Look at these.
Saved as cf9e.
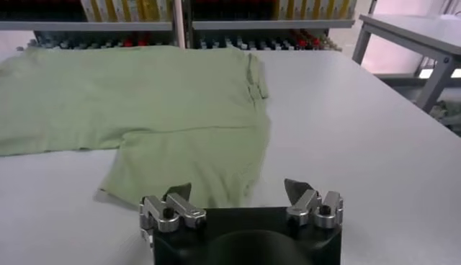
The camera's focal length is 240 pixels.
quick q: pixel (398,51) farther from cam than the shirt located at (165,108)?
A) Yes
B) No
A) Yes
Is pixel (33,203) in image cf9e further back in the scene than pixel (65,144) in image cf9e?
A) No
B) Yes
A) No
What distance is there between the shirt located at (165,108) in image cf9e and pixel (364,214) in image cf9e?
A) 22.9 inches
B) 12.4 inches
B) 12.4 inches
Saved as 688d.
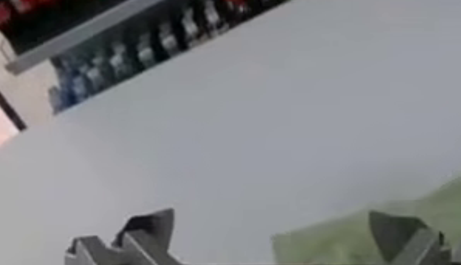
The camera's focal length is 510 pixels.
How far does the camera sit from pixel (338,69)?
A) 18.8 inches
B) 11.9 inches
A) 18.8 inches
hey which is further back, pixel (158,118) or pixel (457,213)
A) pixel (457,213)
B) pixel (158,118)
B) pixel (158,118)
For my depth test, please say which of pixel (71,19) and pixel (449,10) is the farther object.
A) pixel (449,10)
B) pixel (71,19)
B) pixel (71,19)
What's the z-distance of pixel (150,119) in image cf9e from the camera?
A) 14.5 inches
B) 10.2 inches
A) 14.5 inches
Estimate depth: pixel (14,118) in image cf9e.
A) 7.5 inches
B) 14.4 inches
B) 14.4 inches
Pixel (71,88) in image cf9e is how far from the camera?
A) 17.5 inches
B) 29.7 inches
A) 17.5 inches
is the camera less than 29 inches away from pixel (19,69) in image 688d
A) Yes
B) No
B) No
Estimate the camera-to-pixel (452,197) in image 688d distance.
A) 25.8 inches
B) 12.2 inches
B) 12.2 inches
